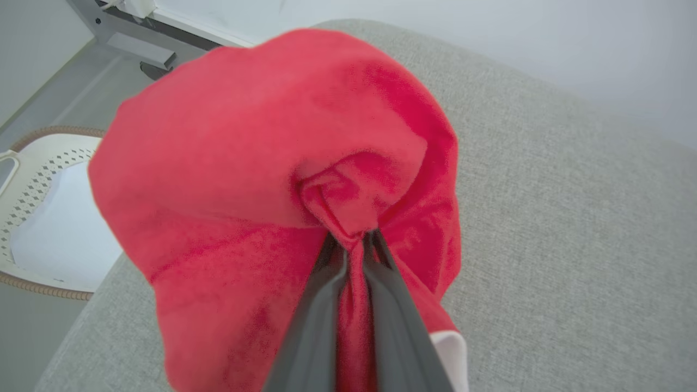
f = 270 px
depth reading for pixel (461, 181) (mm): 164
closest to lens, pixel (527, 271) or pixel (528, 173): pixel (527, 271)
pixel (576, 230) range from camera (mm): 153
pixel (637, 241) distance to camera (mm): 152
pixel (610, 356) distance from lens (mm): 125
